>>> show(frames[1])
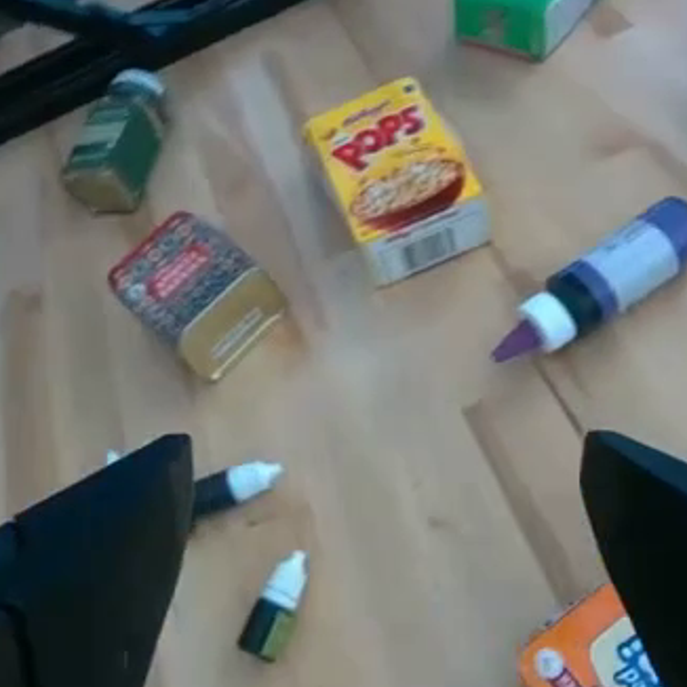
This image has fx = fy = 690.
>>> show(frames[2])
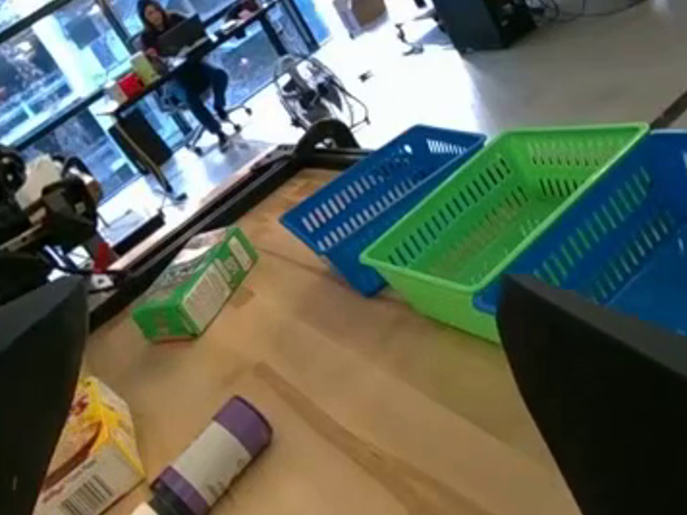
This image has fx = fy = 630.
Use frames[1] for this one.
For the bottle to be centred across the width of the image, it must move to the left.
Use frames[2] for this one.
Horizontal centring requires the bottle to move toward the right.
